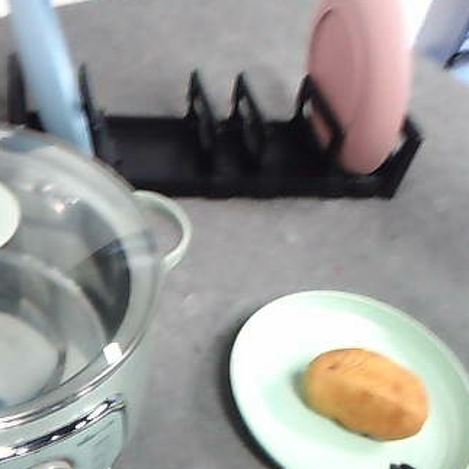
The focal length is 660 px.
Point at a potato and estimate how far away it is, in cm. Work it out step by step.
Pixel: (353, 385)
Endpoints: (310, 364), (424, 421)
Span in pixels = √((424 - 310)² + (421 - 364)²) = 127 px
True span ≈ 9.2 cm
Distance from the camera = focal length · true span / span in pixels = 660 · 9.2 / 127 = 47.8 cm
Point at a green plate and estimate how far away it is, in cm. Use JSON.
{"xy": [337, 462], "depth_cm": 49.7}
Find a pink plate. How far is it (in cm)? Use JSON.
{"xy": [360, 52], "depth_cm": 58.9}
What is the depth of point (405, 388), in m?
0.49
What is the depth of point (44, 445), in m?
0.32
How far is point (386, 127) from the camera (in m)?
0.61
